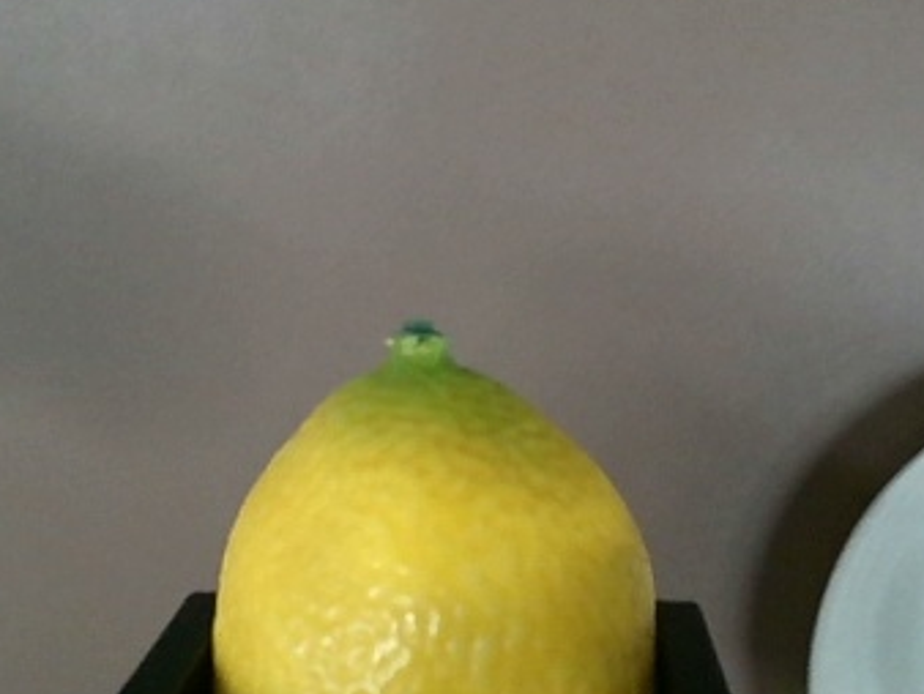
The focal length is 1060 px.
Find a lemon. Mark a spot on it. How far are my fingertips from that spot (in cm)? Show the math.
Where the fingertips would meet: at (442, 677), depth ≈ 16.4 cm
Lemon: at (436, 605), depth ≈ 12.9 cm
Ahead = object depth − fingertip depth = 12.9 − 16.4 = -3.5 cm
Right of the fingertips ≈ 0.1 cm
Down from the fingertips ≈ -2.2 cm
Straight-line distance = √(ahead² + right² + down²) = √((-3.5)² + 0.1² + (-2.2)²) = 4.1 cm
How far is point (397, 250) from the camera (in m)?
0.34
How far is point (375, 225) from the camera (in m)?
0.33
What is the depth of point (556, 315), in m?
0.34
